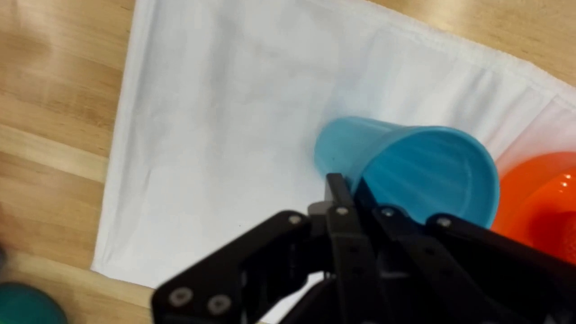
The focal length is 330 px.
1. how much further back is the light blue cup at (344, 139) compared to the spot at (434, 270)
(in millimeters)
121 millimetres
2. Compute the norm of the vector from the spot at (434, 270) to the light blue cup at (344, 139). (in millimeters)
129 millimetres
3. How far into the scene is the spot at (37, 96), counting from the camera? (in millimeters)
270 millimetres
